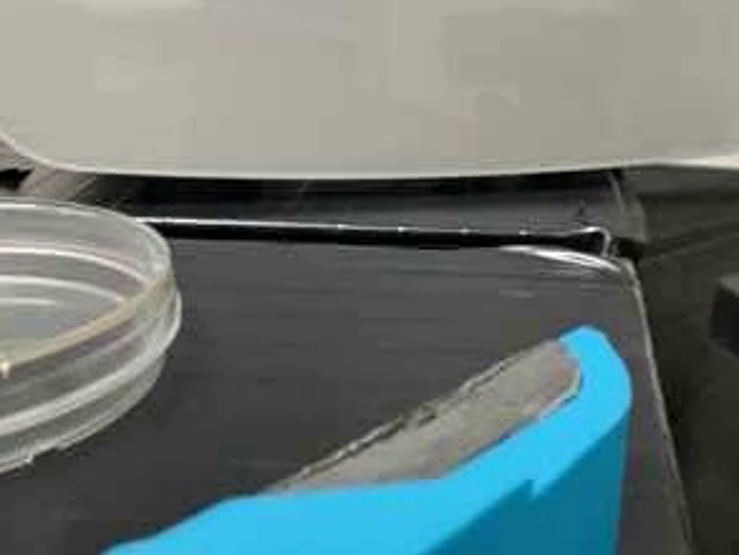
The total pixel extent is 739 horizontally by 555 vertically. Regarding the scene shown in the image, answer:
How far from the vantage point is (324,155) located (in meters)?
0.29

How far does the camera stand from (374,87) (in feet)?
0.94

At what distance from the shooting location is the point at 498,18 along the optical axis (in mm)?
281

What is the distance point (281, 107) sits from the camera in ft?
0.94

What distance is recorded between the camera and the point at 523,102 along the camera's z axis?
0.29 meters

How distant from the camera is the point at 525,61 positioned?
28.5 centimetres

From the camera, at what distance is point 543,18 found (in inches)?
11.10
